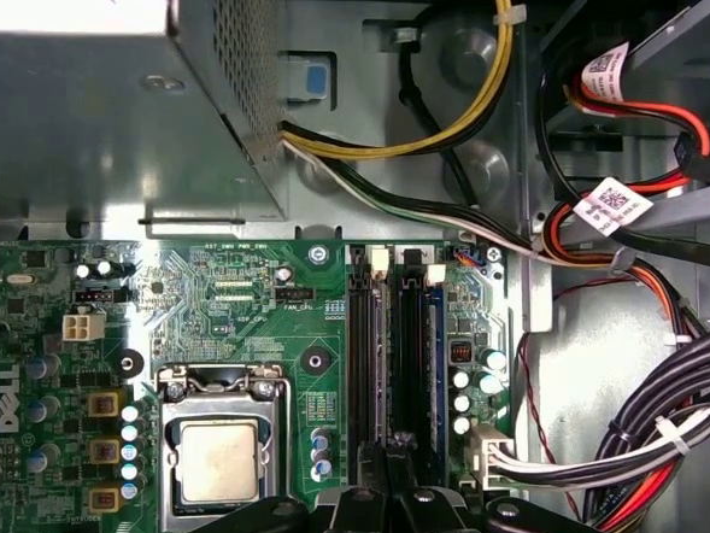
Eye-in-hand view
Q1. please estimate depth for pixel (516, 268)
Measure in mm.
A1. 208 millimeters

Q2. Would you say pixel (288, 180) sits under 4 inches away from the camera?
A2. nope

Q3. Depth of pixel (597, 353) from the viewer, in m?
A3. 0.218 meters

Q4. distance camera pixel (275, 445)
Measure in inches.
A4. 7.3 inches

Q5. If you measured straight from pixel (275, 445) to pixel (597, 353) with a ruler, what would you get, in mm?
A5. 150 millimeters

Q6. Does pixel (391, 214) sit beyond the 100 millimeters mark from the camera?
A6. yep

